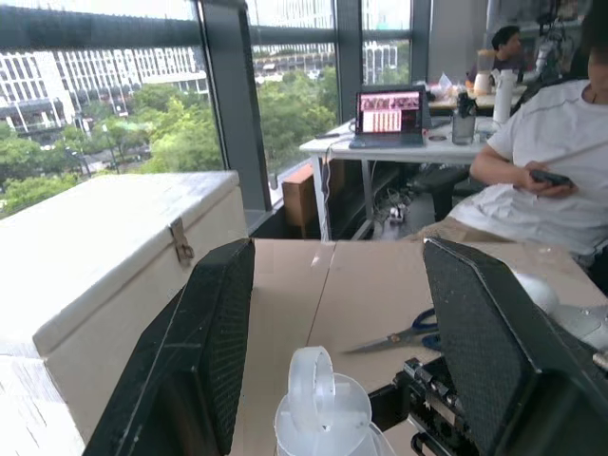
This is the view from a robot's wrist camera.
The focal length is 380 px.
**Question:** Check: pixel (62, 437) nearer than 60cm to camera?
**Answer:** Yes

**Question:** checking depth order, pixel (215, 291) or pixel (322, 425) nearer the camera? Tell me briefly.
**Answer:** Of pixel (215, 291) and pixel (322, 425), nearest the camera position is pixel (215, 291).

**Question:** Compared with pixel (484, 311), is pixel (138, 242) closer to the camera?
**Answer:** No

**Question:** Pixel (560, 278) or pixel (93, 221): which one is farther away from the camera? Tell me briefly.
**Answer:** Of pixel (560, 278) and pixel (93, 221), the one farther from the camera is pixel (560, 278).

